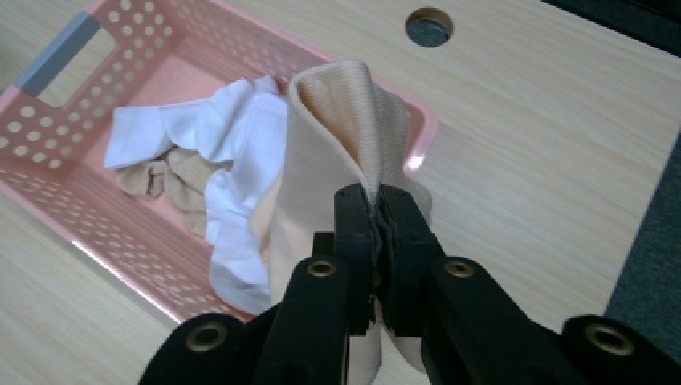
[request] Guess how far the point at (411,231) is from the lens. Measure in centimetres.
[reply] 8.0 cm
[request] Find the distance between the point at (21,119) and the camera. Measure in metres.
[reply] 0.274 m
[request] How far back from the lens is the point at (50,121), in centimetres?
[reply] 29.2 cm
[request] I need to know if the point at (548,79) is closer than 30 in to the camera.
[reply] Yes
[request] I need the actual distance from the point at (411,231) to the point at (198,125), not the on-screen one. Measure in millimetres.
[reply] 263 mm
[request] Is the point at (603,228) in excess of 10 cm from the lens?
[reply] Yes
